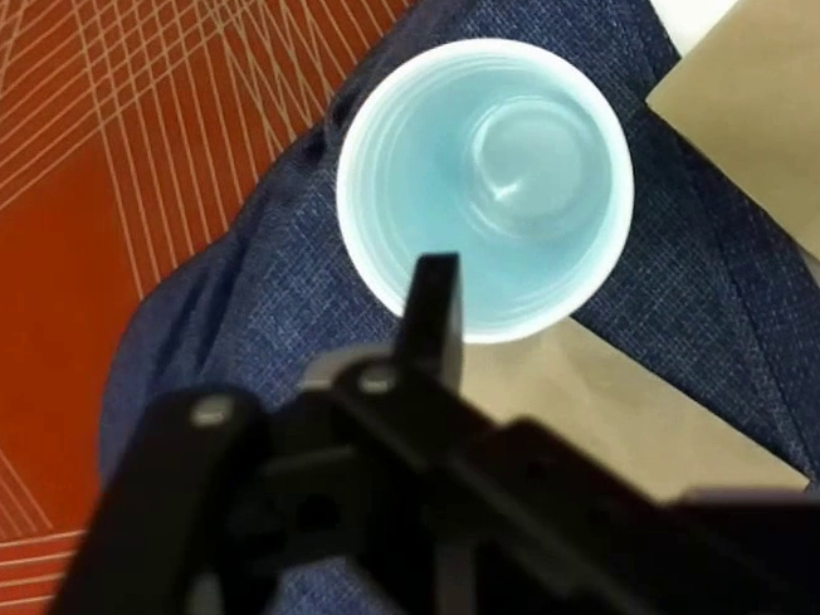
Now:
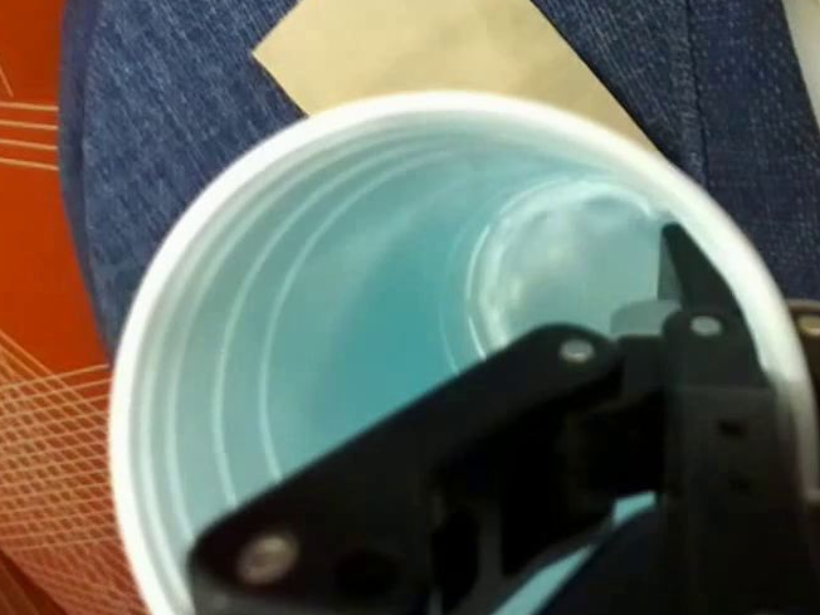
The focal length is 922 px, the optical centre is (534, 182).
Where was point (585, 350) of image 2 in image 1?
on the gripper
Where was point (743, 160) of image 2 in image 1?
out of view
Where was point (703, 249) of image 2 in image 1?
moved
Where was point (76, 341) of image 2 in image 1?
out of view
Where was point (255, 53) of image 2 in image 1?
hidden
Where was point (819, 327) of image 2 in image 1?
on the gripper
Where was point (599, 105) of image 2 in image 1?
[699, 421]
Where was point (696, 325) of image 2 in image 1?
on the gripper
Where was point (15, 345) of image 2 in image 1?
out of view
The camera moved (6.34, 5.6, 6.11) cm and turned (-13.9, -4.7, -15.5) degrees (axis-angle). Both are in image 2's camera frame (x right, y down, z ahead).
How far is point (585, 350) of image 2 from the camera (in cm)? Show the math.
Match in image 1: it moves with the camera, so can't triangulate
Estimated depth: about 11.9 cm
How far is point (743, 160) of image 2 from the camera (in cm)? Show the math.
Match in image 1: out of view, so can't triangulate
Estimated depth: about 33.5 cm
